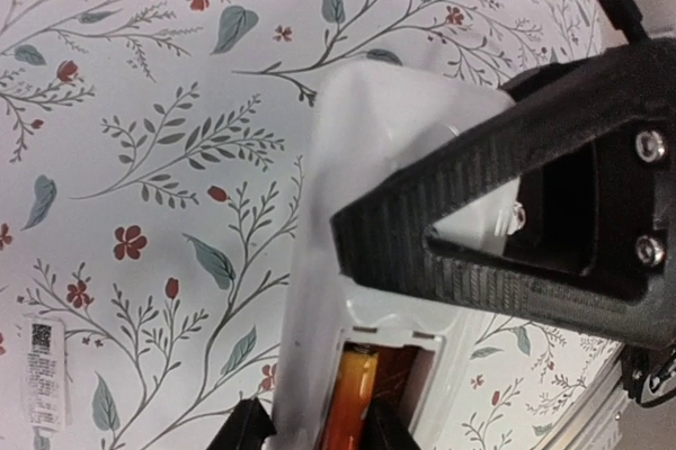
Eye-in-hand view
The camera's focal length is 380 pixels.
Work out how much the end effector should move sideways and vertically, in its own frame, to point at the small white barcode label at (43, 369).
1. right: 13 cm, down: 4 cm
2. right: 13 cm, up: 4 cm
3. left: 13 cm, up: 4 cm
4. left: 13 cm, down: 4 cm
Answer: 4.
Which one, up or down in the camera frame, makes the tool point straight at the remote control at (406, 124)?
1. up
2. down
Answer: 1.
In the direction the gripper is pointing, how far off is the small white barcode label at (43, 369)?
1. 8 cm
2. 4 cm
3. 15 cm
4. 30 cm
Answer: 2.
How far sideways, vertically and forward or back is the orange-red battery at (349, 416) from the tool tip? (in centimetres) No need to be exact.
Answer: right: 1 cm, up: 1 cm, back: 1 cm
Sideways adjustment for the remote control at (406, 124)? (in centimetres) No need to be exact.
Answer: right: 2 cm
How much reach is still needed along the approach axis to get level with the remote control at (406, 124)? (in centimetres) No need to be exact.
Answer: 1 cm
